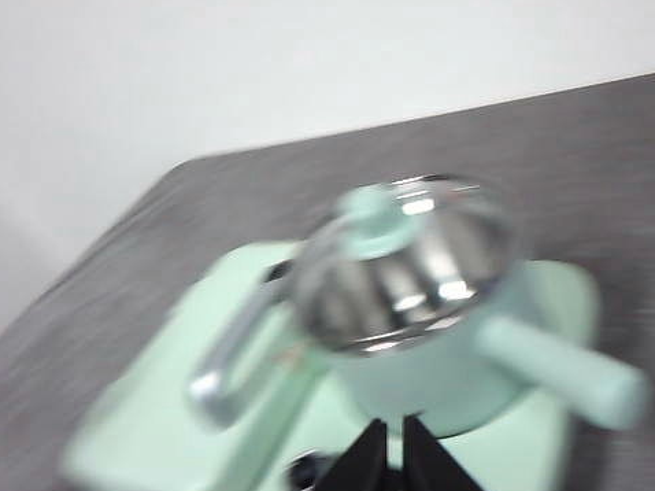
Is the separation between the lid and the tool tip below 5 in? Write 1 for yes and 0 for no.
0
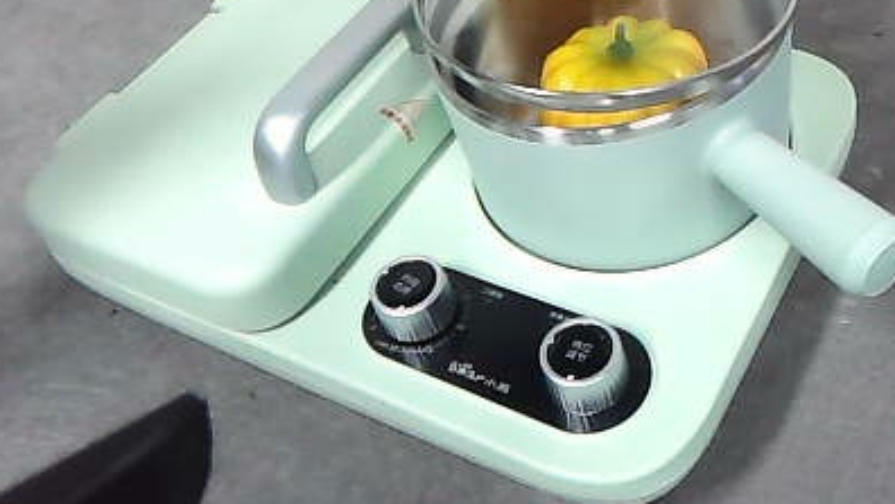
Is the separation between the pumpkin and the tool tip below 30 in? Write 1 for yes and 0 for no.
1
